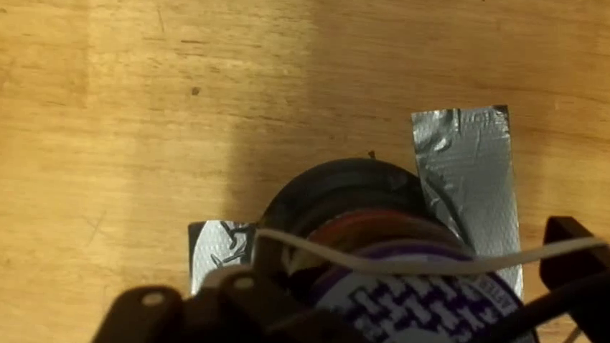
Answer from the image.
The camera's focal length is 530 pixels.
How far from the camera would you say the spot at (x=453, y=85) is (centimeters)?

Depth: 26.5 cm.

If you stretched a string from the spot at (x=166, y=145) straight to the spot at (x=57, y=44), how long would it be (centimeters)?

About 7.2 cm apart.

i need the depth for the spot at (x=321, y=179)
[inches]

Looks like 10.1 in.

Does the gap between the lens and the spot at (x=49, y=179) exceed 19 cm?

Yes.

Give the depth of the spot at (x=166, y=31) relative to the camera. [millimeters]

262 mm, roughly.

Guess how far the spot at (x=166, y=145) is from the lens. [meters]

0.265 m or so.

